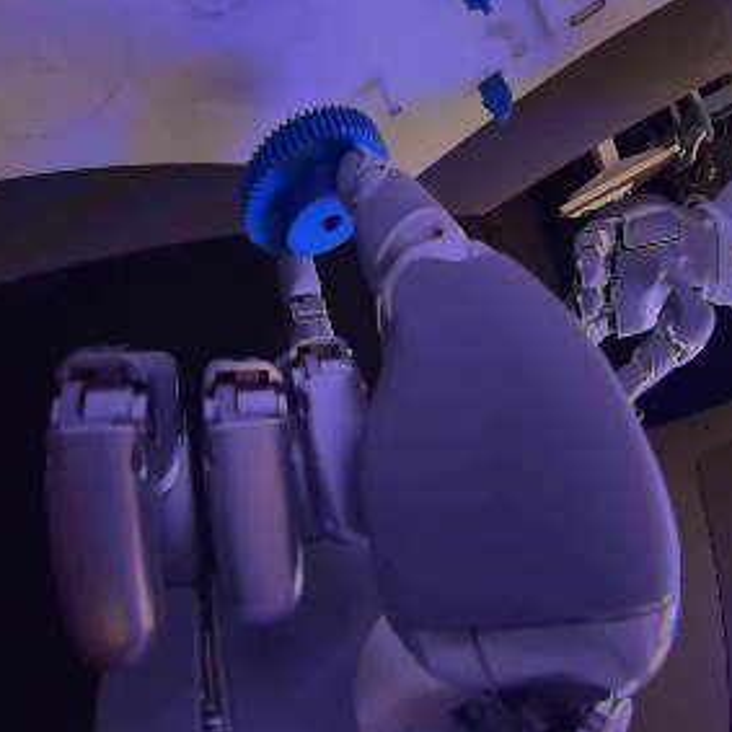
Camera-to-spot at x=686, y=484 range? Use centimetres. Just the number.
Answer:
162.6
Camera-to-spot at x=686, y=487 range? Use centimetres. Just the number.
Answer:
161.1
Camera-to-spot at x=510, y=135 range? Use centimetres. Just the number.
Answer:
33.1
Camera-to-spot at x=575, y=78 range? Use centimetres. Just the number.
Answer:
23.9
